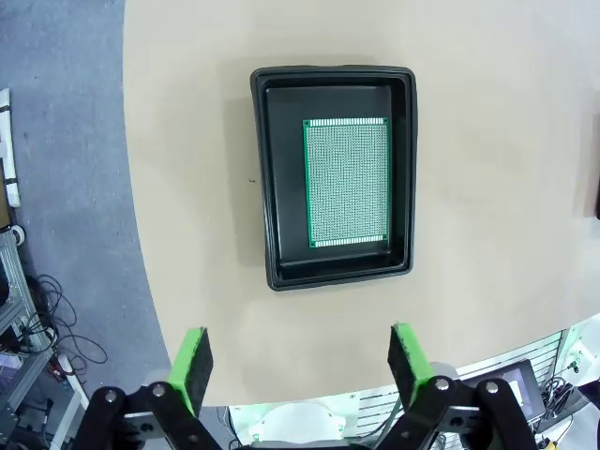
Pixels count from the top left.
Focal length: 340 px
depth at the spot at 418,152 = 30.9 centimetres
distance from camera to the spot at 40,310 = 113.9 centimetres
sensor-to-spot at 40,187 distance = 103.1 centimetres
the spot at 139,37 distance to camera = 23.9 centimetres
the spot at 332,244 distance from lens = 32.4 centimetres
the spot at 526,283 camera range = 38.7 centimetres
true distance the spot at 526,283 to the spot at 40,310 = 165.2 centimetres
